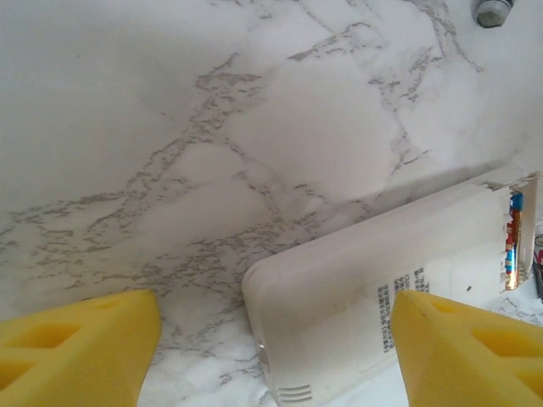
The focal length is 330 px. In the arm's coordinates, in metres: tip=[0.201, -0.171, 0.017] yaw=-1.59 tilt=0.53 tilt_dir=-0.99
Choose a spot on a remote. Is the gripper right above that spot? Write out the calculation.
Remote: at (339, 288)
Where the gripper would land: (273, 305)
Gap right in the image ≈ 0.018 m
Gap up in the image ≈ 0.005 m
Image right, in the arm's axes = (cos(yaw), sin(yaw)) = (cos(-1.59), sin(-1.59)) = (-0.019, -1.000)
Image up, in the arm's axes = (-sin(yaw), cos(yaw)) = (1.000, -0.019)
Move = gap right × image right + gap up × image up = 0.018 × (-0.019, -1.000) + 0.005 × (1.000, -0.019) = (0.005, -0.018) m
New position = tip + move = (0.201, -0.171) + (0.005, -0.018) = (0.206, -0.189) m
Distance to move = √(0.005² + (-0.018)²) = 0.019 m
Lined up (within 0.02 m)? 0.019 < 0.02, so yes
